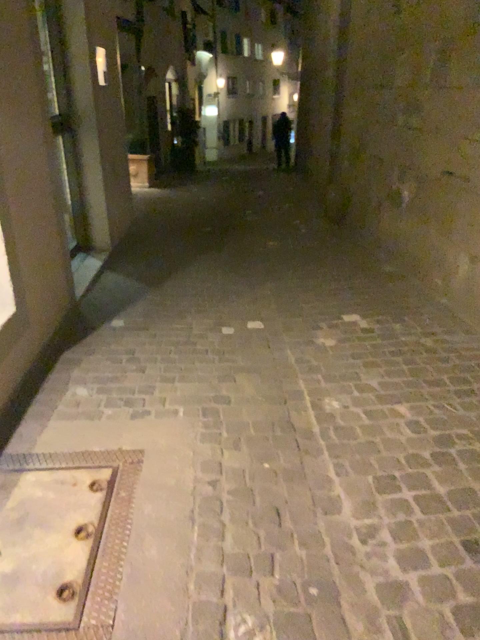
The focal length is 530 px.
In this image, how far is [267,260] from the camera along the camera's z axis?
15.4ft

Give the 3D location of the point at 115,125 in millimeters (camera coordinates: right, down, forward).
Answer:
(-1119, -1697, 4812)

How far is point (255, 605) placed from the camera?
1.50m

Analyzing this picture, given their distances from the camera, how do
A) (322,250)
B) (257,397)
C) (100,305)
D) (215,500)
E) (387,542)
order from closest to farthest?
1. (387,542)
2. (215,500)
3. (257,397)
4. (100,305)
5. (322,250)

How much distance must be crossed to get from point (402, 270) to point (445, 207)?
2.38 feet

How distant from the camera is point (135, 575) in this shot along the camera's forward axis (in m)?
1.57

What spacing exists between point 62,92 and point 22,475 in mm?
2356

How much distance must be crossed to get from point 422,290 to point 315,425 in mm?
1895

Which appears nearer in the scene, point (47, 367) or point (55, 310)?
point (47, 367)

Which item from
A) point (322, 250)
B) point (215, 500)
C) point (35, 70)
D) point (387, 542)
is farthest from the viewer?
point (322, 250)

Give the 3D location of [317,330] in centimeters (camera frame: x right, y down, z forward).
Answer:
(48, 10, 327)

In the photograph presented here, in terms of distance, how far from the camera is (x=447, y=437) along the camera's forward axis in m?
2.19

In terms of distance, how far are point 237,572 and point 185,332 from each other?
69.5 inches

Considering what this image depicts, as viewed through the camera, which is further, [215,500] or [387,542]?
[215,500]

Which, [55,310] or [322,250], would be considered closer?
[55,310]

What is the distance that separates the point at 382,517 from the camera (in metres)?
1.81

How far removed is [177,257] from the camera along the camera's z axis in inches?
185

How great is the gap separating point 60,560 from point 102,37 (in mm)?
4281

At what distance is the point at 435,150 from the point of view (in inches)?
150

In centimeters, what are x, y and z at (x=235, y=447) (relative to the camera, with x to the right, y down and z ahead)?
(-2, 55, 216)

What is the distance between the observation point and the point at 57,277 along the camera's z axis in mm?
3037

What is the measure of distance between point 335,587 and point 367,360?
58.4 inches

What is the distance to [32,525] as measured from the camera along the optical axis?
1.76 meters
